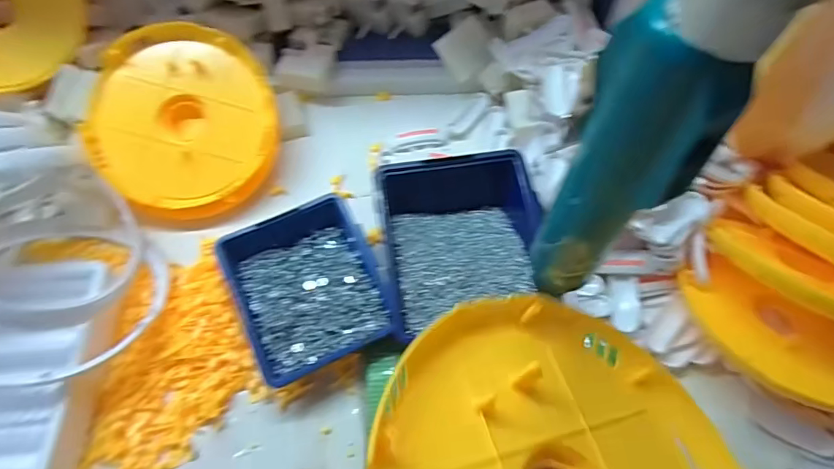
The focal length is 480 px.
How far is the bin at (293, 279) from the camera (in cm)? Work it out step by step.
Edge pixels: (277, 215), (336, 360)
Actual size ≈ 13.8 cm
Apparent size = √((336 - 277)² + (360 - 215)²) = 157 px
Depth = focal length × actual size / apparent size = 480 × 13.8 / 157 = 42.2 cm
